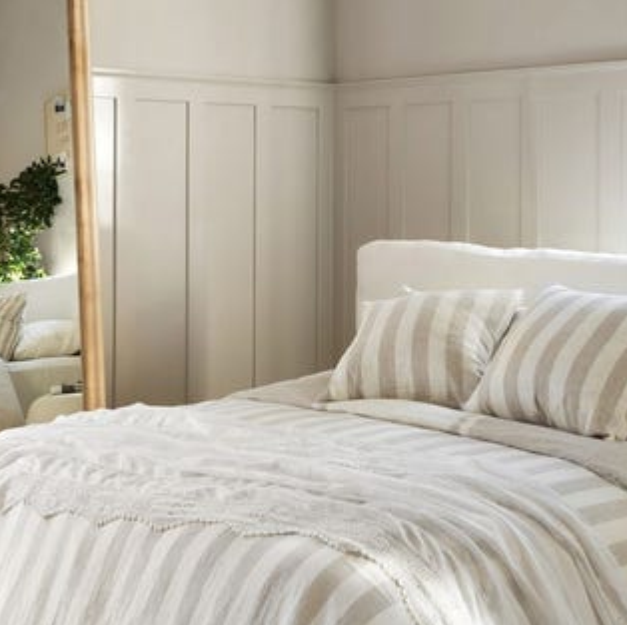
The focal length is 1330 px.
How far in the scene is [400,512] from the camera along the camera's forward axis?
8.02 feet

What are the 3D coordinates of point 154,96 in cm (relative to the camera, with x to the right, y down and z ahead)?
(-62, -84, 515)

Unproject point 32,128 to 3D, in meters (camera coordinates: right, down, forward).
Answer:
(-0.99, -0.65, 4.69)

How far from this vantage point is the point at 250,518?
8.11 ft

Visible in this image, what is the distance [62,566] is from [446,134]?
2.90m

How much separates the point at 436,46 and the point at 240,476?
2856 millimetres

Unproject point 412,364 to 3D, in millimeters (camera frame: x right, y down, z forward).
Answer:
(267, 138, 3608)

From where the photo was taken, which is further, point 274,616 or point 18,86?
point 18,86

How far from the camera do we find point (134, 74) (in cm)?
506

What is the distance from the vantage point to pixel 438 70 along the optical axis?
16.9ft

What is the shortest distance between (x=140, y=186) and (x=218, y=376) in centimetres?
84

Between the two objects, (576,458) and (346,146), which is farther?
(346,146)

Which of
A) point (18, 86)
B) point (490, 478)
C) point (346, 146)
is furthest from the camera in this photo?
point (346, 146)

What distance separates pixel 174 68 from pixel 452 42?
1.09 metres

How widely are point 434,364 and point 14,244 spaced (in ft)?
5.82

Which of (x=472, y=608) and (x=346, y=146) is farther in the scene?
(x=346, y=146)

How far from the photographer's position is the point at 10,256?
4.65 metres

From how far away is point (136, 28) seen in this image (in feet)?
16.7

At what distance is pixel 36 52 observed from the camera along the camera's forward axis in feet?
15.5

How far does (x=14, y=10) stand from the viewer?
4.65m

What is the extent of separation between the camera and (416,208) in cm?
528

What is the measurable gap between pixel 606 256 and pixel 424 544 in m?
1.85

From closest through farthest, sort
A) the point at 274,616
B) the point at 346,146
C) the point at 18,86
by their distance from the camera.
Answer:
1. the point at 274,616
2. the point at 18,86
3. the point at 346,146
